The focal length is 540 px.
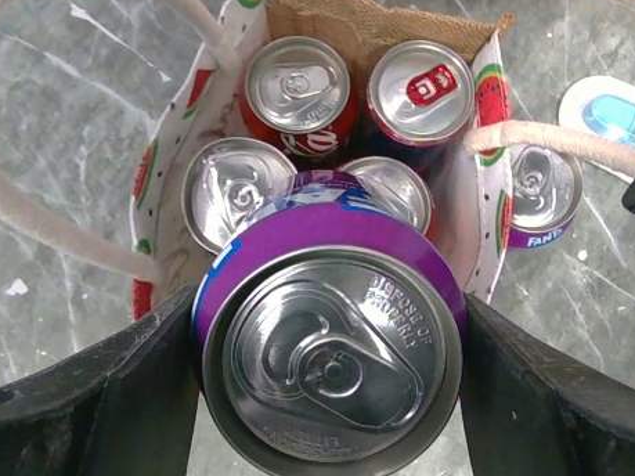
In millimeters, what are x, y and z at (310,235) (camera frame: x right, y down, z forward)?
(-1, 0, 113)

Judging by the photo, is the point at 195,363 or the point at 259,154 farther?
the point at 259,154

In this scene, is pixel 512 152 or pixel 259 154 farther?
pixel 512 152

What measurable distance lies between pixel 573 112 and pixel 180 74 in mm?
294

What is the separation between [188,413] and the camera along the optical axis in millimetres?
70

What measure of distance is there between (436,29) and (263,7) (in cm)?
8.9

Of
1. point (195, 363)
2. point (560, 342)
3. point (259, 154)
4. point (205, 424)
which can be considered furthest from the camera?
point (560, 342)

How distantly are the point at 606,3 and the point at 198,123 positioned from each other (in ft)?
1.135

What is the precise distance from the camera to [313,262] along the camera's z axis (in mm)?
110

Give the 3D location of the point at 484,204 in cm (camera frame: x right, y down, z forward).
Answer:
(8.0, -1.6, 25.4)

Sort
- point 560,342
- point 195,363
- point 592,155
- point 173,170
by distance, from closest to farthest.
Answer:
point 195,363 < point 592,155 < point 173,170 < point 560,342

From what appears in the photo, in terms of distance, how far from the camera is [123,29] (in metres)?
0.408

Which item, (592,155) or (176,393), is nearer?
(176,393)

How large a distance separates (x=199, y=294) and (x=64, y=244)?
79 mm

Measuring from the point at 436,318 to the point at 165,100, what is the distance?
341 mm

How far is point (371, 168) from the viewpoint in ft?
0.896

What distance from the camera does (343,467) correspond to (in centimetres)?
11.7

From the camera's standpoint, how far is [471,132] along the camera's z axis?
0.254 metres

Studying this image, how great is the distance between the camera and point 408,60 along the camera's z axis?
0.860 ft

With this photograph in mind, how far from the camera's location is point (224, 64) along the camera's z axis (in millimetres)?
260

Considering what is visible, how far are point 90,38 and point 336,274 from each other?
0.378 meters

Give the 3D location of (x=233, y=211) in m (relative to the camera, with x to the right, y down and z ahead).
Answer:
(-0.037, -0.012, 0.238)

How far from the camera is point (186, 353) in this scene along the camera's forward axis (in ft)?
0.392
